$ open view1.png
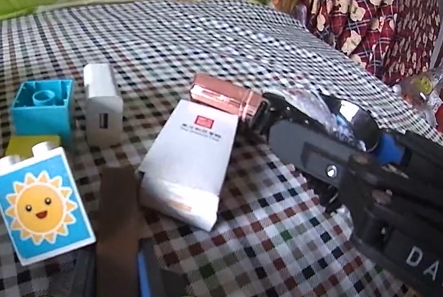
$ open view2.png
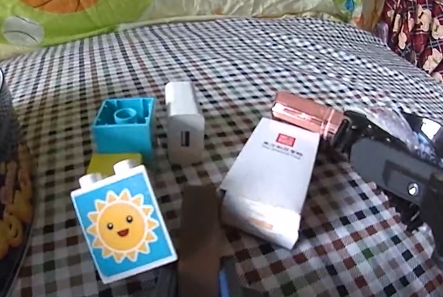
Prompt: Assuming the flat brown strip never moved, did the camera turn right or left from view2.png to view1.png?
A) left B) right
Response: B

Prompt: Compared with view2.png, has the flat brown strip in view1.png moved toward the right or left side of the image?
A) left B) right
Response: A

